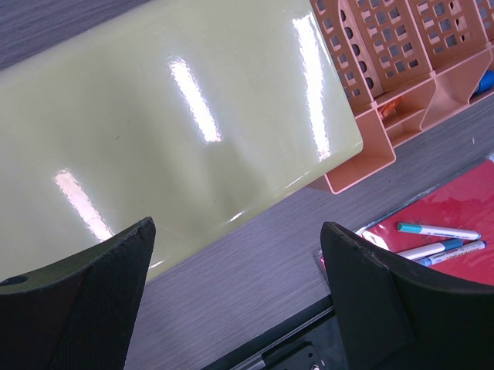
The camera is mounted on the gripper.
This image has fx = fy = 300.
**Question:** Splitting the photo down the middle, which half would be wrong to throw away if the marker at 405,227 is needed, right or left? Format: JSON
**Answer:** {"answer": "right"}

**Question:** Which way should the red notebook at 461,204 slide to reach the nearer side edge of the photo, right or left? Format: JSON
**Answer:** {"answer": "right"}

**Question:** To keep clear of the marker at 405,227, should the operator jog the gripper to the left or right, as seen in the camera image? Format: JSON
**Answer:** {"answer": "left"}

